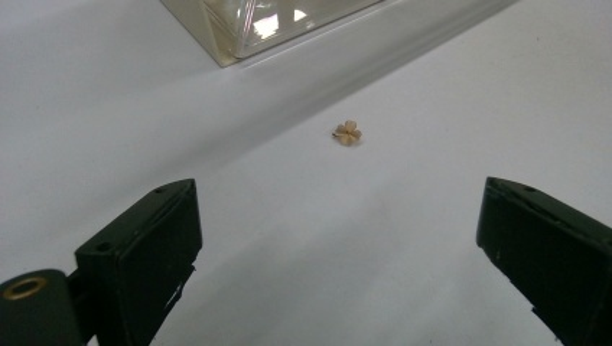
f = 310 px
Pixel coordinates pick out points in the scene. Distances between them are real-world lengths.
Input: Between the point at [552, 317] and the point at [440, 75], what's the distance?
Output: Roughly 17 cm.
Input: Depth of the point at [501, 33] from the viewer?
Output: 22 cm or so.
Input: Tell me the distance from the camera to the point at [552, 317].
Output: Depth: 6 cm.
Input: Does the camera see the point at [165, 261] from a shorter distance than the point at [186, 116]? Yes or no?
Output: Yes
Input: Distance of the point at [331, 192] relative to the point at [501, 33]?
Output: It's about 18 cm.
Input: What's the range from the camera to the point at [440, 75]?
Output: Somewhere near 19 cm.
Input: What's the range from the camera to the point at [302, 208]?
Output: It's 14 cm away.
